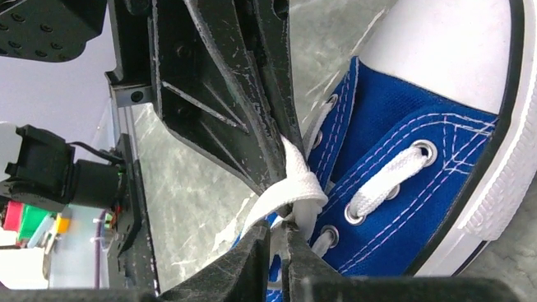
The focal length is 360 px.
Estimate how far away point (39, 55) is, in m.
0.224
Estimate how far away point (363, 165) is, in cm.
13.4
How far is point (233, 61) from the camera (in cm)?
13.0
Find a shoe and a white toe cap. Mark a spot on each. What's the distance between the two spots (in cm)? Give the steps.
Shoe: pixel (427, 139), depth ≈ 12.2 cm
White toe cap: pixel (438, 44), depth ≈ 12.3 cm
Difference across the image ≈ 3.3 cm
Depth difference = 12.3 − 12.2 = 0.1 cm
Distance = √(difference across the image² + depth difference²) = √(3.3² + 0.1²) = 3.3 cm
